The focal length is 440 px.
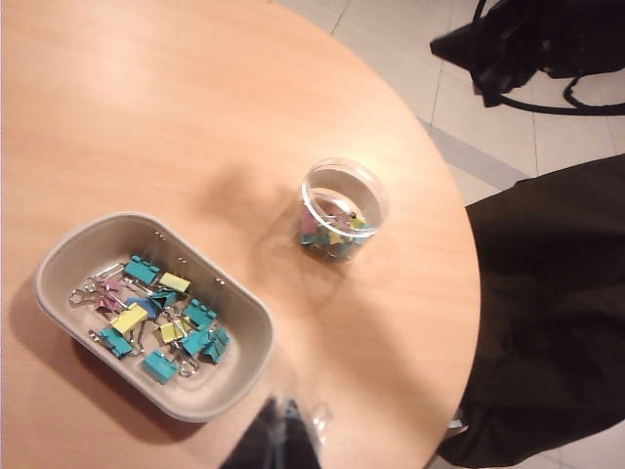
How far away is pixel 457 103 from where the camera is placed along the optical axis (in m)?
2.112

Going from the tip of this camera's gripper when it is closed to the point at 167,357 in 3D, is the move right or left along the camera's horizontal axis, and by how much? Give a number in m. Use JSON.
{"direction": "left", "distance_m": 0.120}

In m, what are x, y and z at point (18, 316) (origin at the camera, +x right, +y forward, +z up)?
(-0.243, 0.357, -0.064)

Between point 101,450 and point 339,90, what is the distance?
54.8 cm

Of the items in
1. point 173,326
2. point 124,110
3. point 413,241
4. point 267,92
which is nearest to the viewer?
point 173,326

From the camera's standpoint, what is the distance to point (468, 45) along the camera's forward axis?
335 millimetres

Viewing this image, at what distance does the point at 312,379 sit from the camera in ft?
1.373

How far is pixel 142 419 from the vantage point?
1.151 feet

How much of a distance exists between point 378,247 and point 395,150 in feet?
0.597

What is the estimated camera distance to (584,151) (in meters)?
2.322

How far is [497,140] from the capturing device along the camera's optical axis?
207.0 centimetres

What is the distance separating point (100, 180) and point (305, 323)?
0.825 feet

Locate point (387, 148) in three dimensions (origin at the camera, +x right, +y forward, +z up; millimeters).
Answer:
(96, 643, 127)

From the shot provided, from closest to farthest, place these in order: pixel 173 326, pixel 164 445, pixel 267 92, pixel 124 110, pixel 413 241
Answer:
pixel 164 445
pixel 173 326
pixel 124 110
pixel 413 241
pixel 267 92

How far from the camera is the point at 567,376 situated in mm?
694

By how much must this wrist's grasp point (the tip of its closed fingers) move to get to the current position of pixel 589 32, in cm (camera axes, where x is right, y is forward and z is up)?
(17.5, 17.9, 16.3)

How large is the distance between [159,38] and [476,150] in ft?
5.403

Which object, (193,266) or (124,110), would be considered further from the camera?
(124,110)

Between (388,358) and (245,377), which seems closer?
(245,377)

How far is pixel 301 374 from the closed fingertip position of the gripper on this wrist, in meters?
0.336

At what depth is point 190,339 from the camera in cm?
37.5

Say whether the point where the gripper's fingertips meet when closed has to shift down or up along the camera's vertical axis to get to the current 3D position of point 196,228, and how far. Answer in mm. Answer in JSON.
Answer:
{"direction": "up", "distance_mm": 46}

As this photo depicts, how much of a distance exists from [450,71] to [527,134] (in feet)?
1.615

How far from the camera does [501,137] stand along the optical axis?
2091 mm

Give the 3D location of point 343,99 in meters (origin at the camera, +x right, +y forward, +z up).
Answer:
(0.034, 0.666, 0.205)

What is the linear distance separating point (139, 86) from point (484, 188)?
5.204ft

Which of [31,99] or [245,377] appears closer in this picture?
[245,377]
